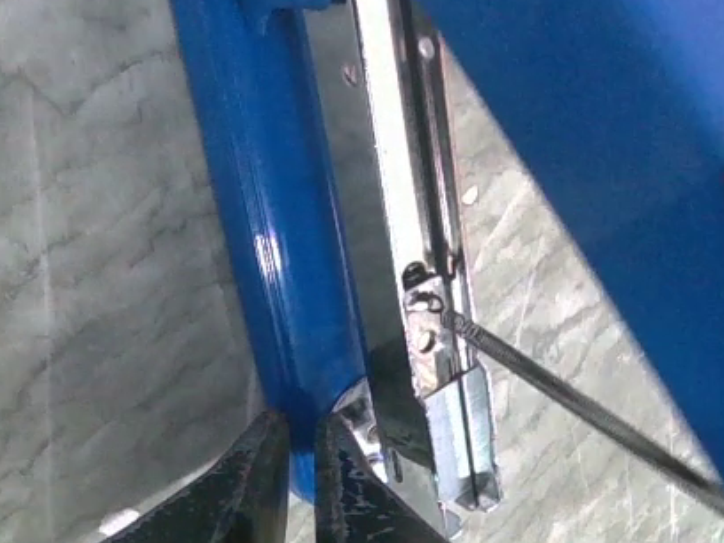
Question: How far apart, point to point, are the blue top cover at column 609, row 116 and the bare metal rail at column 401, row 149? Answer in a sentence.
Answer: In the real scene, the blue top cover at column 609, row 116 and the bare metal rail at column 401, row 149 are separated by 5.3 centimeters, point to point.

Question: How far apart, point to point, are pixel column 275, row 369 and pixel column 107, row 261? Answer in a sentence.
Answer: In the real scene, pixel column 275, row 369 and pixel column 107, row 261 are separated by 3.6 centimeters, point to point.

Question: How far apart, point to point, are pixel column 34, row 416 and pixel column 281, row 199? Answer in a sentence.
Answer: In the real scene, pixel column 34, row 416 and pixel column 281, row 199 are separated by 5.4 centimeters, point to point.

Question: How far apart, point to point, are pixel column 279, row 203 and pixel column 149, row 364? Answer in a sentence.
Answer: In the real scene, pixel column 279, row 203 and pixel column 149, row 364 are separated by 3.7 centimeters, point to point.

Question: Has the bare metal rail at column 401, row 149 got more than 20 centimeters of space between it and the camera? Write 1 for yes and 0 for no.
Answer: 0

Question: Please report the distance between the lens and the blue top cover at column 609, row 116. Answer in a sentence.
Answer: In camera coordinates, the blue top cover at column 609, row 116 has a depth of 7.2 centimeters.

